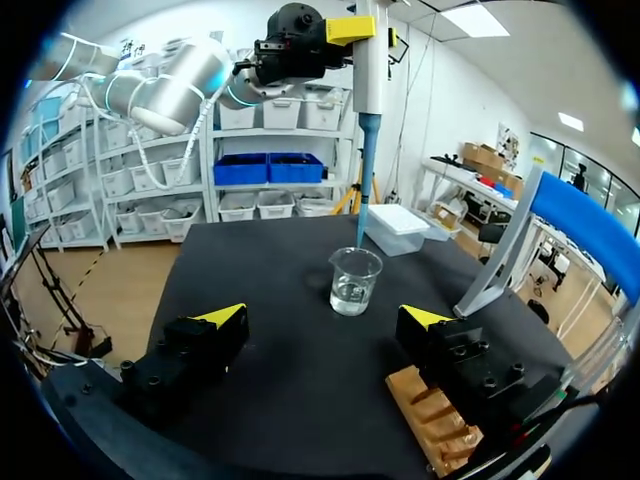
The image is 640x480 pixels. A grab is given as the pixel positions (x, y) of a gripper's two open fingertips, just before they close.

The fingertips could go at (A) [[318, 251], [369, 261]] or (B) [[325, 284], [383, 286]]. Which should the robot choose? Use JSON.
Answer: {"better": "B", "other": "slips"}

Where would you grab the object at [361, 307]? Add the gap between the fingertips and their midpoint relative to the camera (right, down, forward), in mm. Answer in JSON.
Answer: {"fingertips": [[321, 271], [383, 285]], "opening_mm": 90, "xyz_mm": [39, 62, 287]}

